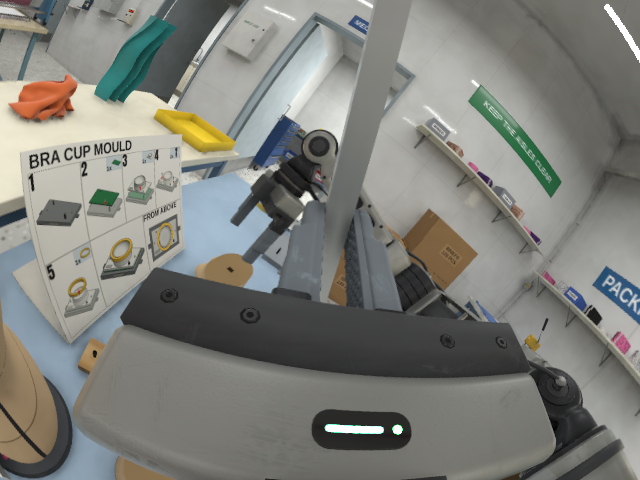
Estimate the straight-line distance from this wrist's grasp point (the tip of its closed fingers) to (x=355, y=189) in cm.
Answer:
2.9

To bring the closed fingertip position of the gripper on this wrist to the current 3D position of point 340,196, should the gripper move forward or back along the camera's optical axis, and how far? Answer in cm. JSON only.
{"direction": "back", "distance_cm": 2.1}

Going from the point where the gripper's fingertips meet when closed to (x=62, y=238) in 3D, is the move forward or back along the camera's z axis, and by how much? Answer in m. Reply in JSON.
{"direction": "forward", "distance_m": 0.121}

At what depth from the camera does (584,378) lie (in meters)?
1.28

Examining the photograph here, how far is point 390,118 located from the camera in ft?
7.64

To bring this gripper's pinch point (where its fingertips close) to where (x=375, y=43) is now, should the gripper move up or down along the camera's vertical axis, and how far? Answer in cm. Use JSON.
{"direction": "up", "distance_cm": 6.9}

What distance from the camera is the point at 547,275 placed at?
2207 millimetres

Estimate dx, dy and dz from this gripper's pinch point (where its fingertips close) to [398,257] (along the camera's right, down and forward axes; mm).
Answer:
(121, 40, 281)

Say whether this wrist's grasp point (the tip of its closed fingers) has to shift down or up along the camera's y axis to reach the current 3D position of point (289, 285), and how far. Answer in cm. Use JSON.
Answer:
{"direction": "down", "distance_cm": 2.6}

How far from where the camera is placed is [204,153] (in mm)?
1031

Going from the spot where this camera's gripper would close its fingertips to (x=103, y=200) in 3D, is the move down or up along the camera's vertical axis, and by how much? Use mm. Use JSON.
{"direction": "up", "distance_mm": 57}

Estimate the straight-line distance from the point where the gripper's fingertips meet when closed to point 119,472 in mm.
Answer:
420

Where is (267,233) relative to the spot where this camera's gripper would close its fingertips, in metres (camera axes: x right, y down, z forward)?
(-0.091, 0.001, 0.266)

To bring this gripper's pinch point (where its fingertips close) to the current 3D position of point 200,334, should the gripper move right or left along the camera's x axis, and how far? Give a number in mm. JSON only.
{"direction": "left", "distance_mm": 34}

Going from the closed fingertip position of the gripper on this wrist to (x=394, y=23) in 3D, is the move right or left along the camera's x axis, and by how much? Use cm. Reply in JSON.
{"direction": "right", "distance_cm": 2.2}

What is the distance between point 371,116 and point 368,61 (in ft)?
0.08

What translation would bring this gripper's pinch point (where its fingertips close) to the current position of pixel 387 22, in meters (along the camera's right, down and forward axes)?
(0.019, -0.077, -0.070)

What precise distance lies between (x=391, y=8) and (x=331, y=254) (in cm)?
12.7

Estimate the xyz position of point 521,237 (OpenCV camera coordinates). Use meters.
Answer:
(2.302, -0.029, 2.498)
